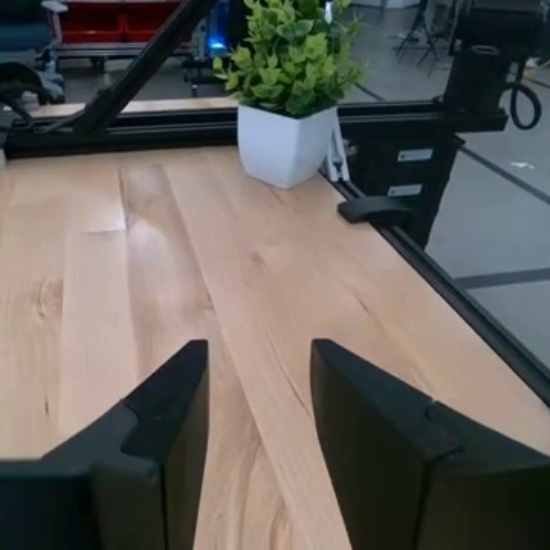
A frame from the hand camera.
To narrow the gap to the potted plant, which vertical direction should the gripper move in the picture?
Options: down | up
up
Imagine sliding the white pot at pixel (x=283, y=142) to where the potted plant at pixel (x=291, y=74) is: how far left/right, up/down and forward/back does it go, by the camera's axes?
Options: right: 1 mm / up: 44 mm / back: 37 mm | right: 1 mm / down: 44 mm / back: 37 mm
right: 1 mm / up: 44 mm / back: 37 mm
